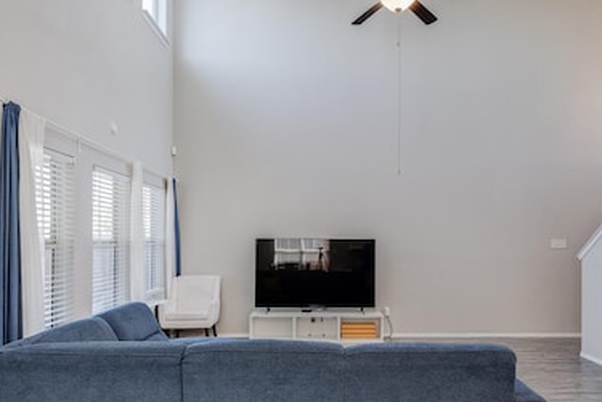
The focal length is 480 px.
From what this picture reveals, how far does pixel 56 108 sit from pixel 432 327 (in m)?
5.17

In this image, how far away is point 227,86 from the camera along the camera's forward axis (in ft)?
22.5

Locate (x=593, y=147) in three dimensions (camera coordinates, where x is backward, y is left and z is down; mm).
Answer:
(-6659, -4154, -750)

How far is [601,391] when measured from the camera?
4119mm

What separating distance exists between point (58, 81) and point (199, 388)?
274 centimetres

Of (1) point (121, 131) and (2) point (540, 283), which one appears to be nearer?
(1) point (121, 131)

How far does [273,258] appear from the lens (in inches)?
249

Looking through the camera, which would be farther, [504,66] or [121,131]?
[504,66]

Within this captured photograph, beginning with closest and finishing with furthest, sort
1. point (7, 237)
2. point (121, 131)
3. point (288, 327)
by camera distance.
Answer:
point (7, 237), point (121, 131), point (288, 327)

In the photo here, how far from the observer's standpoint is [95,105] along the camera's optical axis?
446cm

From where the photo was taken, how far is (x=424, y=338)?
6400 millimetres

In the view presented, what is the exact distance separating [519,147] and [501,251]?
1500mm

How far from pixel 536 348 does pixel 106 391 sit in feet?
17.8

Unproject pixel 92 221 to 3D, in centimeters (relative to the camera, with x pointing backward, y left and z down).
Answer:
(-437, 185, 19)

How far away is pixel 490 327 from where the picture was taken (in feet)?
21.2

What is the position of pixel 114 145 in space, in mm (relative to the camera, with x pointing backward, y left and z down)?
(-4878, 1822, -526)

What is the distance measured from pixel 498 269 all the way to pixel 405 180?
1804 mm

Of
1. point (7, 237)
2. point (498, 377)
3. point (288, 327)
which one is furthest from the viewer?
point (288, 327)

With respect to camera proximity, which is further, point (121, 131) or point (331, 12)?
point (331, 12)

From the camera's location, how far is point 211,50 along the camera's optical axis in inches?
272

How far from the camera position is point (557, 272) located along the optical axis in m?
6.49

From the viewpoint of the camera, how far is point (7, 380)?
2.28m

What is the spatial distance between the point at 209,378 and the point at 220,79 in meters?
5.30
